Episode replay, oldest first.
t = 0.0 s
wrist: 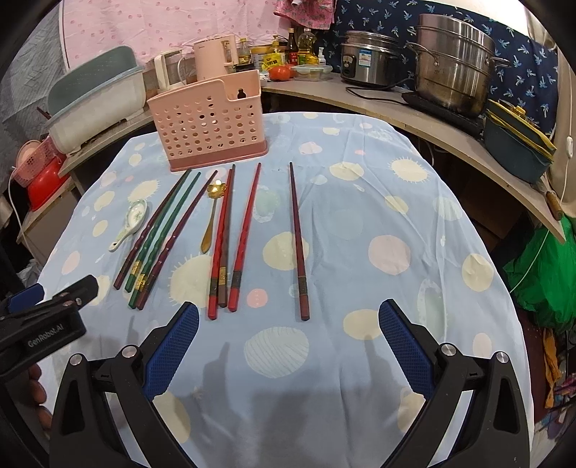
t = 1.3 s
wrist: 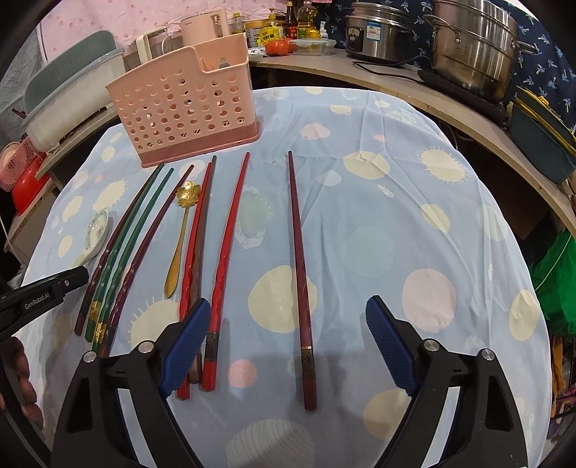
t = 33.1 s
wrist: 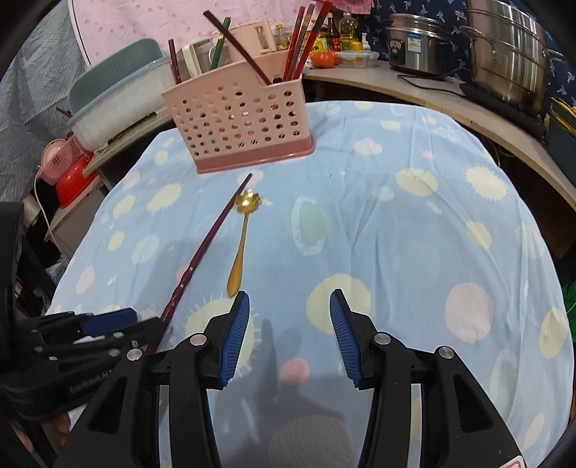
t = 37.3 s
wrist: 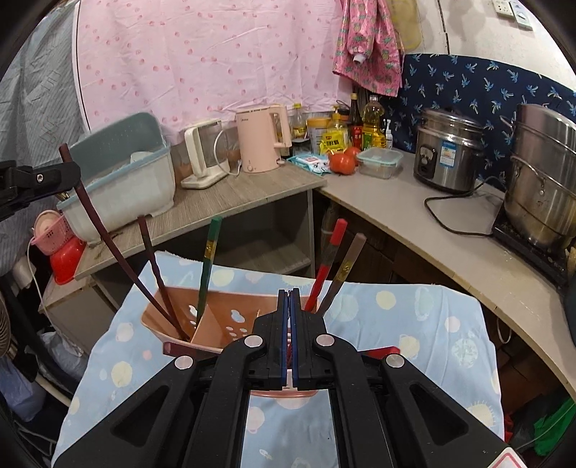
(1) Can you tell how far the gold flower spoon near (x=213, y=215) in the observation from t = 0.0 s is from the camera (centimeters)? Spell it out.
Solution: Twenty-seven centimetres.
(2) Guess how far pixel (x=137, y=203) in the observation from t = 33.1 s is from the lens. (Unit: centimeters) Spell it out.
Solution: Thirty-one centimetres.
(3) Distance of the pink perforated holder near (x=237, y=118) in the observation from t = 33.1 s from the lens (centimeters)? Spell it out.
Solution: Twenty-five centimetres.
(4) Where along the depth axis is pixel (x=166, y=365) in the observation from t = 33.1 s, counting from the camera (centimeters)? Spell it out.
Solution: Seven centimetres.
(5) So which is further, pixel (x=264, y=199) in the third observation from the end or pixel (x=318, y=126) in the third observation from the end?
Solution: Pixel (x=318, y=126) in the third observation from the end.
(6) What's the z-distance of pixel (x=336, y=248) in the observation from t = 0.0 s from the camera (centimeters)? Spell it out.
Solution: Twenty-two centimetres.
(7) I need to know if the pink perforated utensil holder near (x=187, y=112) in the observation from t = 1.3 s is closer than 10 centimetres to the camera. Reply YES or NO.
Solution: NO.
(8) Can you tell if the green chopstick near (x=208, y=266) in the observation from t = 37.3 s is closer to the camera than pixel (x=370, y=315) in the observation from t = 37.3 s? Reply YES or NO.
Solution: YES.
